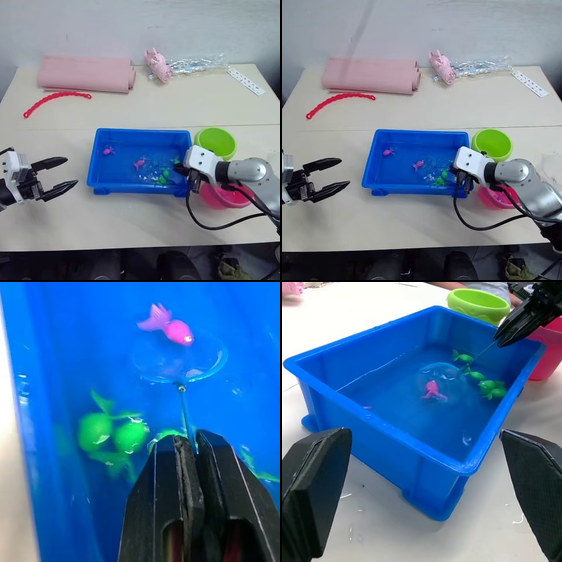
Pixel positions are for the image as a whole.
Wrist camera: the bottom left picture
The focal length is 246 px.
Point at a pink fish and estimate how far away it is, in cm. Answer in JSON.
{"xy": [169, 328], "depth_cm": 17.3}
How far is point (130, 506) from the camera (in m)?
0.061
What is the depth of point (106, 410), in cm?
15.4
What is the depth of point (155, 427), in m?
0.157
